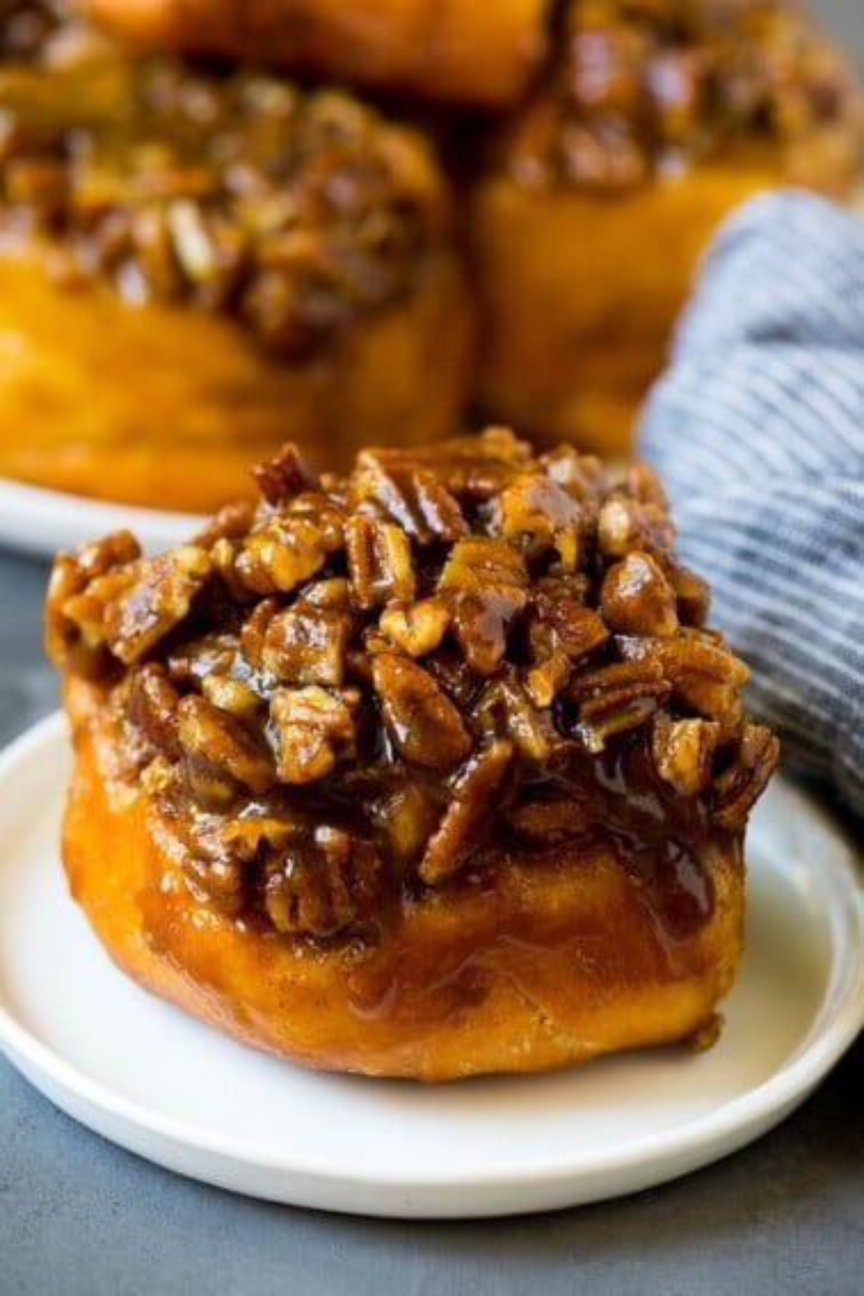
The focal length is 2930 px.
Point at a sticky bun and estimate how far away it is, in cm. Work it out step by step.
Location: (417, 766)
Opposite edges: (67, 691), (739, 828)
Apparent size = √((739 - 67)² + (828 - 691)²) = 686 px
Physical size ≈ 8.8 cm
Distance = focal length × physical size / apparent size = 2930 × 8.8 / 686 = 37.6 cm
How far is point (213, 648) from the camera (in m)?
0.39
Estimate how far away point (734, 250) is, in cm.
52.1
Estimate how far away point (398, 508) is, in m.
0.39
